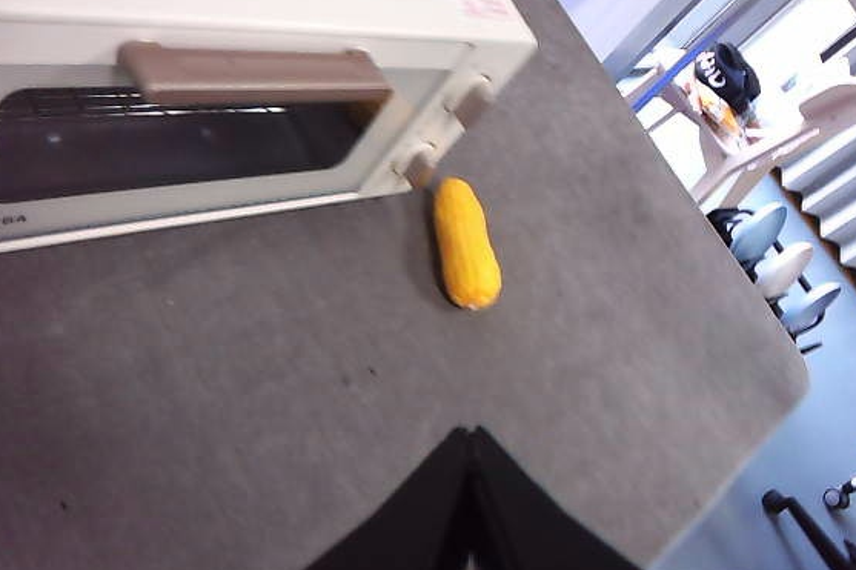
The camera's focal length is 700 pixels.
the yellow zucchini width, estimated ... 4.2 centimeters
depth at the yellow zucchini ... 58.0 centimeters
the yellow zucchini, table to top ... 4.5 centimeters
